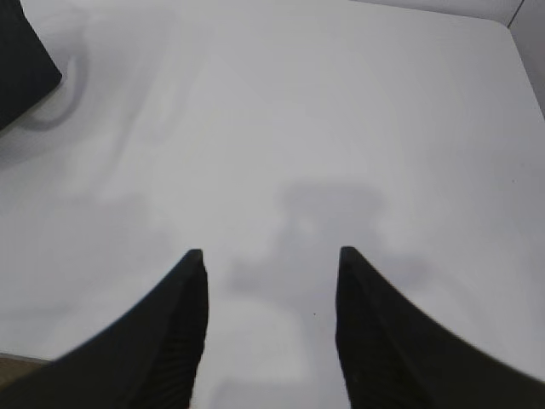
Q1. how far past the spot at pixel (314,203) is the spot at pixel (434,26), depth-wise
(Unit: m) No need to be exact.
A1. Around 0.21 m, I think.

Q2. Are the camera and the spot at pixel (519,23) separated by more than 1 m? True or false?
A2. False.

Q3. Tell me the distance from the viewpoint to the spot at pixel (123,247). (Unit: m) No need to be exact.
A3. 0.39 m, roughly.

Q4. does the camera sit more than 0.2 m from the spot at pixel (402,253)
True or false?
A4. True.

Q5. I want to know how far the spot at pixel (434,26) is from the spot at pixel (123,247). (Unit: m) No need to be exact.
A5. Close to 0.55 m.

